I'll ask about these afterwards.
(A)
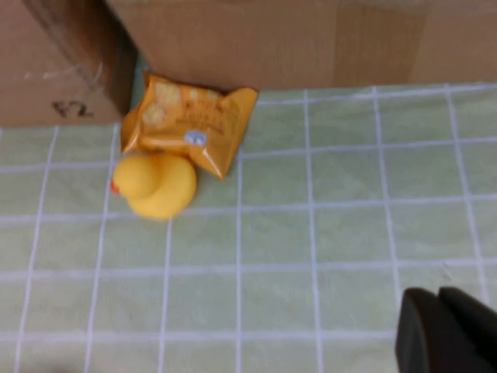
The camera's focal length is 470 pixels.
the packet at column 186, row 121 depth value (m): 0.330
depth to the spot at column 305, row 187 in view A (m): 0.324
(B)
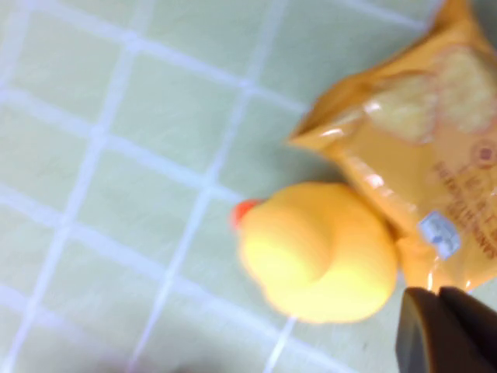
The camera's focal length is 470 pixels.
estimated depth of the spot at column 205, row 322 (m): 0.189
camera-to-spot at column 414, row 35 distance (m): 0.169
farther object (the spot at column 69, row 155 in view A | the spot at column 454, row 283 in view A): spot at column 69, row 155 in view A
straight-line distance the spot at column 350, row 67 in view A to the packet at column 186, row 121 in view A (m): 0.119
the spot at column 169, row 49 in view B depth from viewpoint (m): 0.187
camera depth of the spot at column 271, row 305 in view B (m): 0.184
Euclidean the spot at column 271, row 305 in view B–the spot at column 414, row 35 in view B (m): 0.112
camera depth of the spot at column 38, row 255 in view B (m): 0.203
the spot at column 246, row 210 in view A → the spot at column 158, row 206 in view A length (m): 0.060
